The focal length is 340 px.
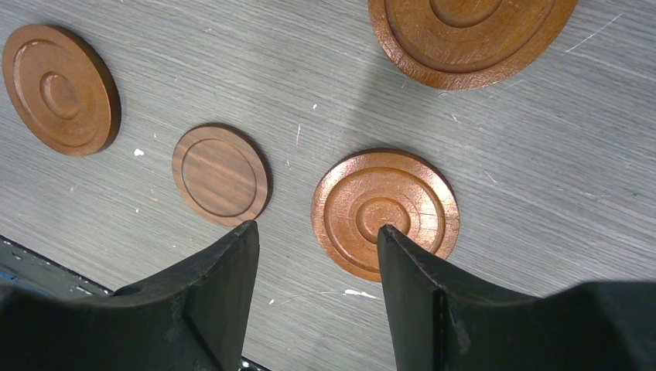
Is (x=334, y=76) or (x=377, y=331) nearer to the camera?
(x=334, y=76)

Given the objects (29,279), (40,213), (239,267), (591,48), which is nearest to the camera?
(239,267)

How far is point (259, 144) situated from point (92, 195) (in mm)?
200

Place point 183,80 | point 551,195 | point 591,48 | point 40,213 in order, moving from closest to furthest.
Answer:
point 591,48, point 551,195, point 183,80, point 40,213

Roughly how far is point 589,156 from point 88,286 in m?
0.504

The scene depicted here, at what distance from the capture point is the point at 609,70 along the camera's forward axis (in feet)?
0.617

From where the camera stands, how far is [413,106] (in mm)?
223

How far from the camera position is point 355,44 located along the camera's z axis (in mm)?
217

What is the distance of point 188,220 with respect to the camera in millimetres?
314

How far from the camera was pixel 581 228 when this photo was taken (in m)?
0.225

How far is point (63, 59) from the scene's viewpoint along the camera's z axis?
269mm

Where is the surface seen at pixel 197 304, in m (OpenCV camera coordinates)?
(-0.029, 0.027, 0.077)

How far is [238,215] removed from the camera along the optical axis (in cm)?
28.7

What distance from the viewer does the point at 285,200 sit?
0.911ft

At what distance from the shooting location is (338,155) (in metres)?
0.250

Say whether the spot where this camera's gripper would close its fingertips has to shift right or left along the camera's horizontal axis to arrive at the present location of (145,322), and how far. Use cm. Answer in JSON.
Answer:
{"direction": "left", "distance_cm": 2.6}

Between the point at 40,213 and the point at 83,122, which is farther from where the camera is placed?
the point at 40,213

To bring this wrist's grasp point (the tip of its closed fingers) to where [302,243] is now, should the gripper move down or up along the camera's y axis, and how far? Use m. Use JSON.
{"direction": "down", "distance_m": 0.029}

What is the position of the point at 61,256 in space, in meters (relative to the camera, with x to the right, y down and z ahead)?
(-0.308, 0.079, 0.388)

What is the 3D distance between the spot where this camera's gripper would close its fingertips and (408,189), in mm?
109

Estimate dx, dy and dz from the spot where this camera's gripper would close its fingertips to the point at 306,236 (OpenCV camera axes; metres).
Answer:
(-0.012, 0.022, 0.137)

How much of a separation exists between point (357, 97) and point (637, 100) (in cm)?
16.2

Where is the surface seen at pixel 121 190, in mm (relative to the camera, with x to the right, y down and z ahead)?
(-195, 1, 321)

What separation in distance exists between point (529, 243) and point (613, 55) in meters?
0.127

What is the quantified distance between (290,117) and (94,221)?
0.832ft

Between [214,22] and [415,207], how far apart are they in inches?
7.65

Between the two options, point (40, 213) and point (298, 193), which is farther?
point (40, 213)
